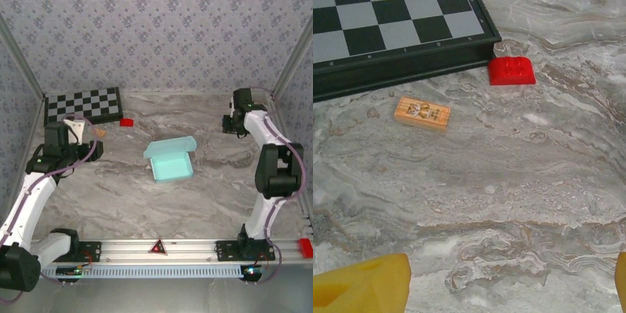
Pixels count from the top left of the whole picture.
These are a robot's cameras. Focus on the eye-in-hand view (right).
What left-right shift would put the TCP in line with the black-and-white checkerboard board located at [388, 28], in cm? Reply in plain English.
Relative to the jaws, the side-to-side position of the black-and-white checkerboard board located at [388, 28] is 14.9 cm to the left.
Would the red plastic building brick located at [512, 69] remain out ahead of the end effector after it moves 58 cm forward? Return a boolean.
False
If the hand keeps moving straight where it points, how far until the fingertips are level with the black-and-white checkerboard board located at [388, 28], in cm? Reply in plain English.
Along the tool axis, the black-and-white checkerboard board located at [388, 28] sits beyond the tool tip by 29.3 cm.
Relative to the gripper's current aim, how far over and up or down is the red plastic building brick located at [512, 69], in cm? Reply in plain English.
The planar move that aligns the end effector with the red plastic building brick located at [512, 69] is 0.0 cm to the right and 3.3 cm up.
